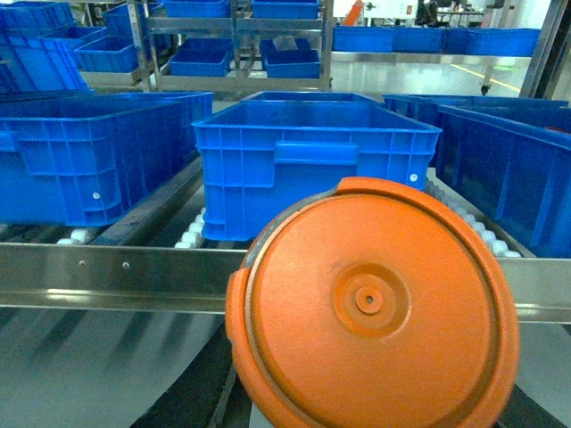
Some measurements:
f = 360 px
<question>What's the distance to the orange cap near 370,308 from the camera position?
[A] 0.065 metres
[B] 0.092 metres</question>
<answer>A</answer>
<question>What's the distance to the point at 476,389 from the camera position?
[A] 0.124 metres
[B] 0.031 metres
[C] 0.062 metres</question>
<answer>C</answer>
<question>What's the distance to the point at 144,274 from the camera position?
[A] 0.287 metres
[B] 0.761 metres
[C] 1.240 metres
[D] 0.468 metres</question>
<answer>D</answer>
